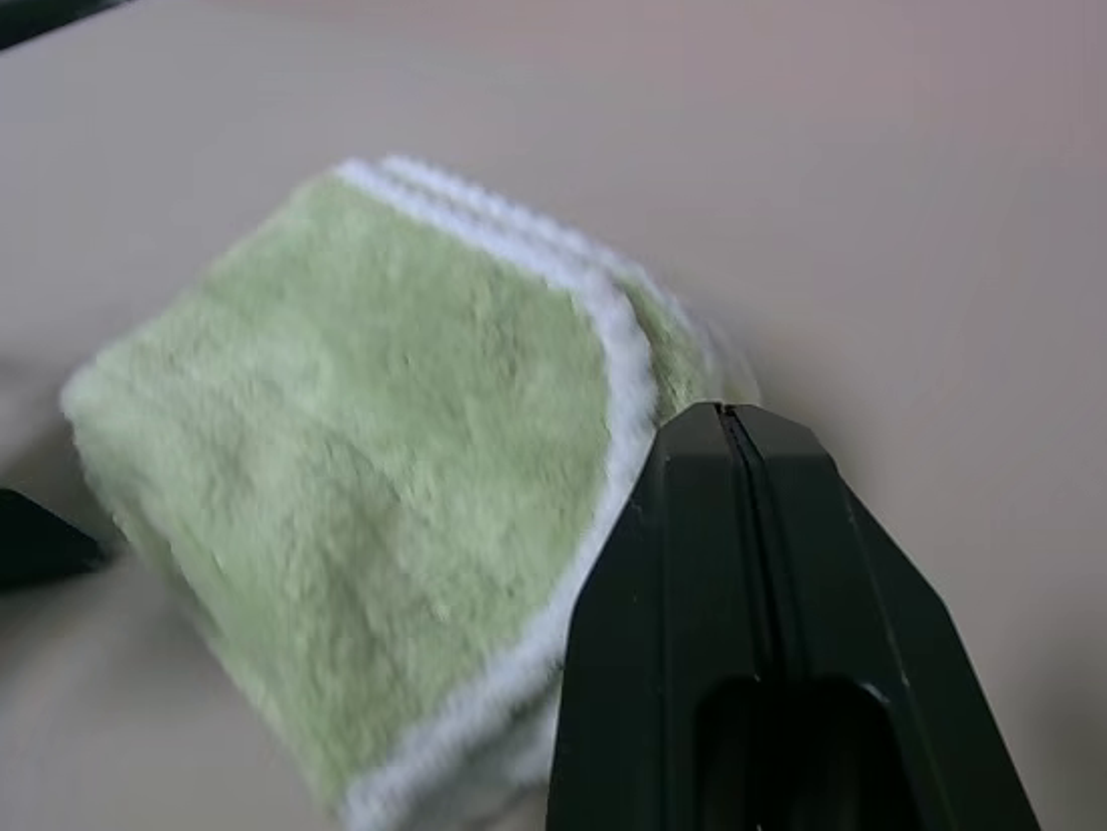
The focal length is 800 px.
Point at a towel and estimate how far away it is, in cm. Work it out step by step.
Location: (369, 447)
Edges: (215, 653), (659, 287)
Size in pixels = √((659 - 215)² + (653 - 287)²) = 575 px
True size ≈ 10.8 cm
Distance from the camera = focal length · true size / size in pixels = 800 · 10.8 / 575 = 15.0 cm
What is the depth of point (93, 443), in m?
0.17
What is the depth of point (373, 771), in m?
0.12
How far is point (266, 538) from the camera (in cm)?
14.3
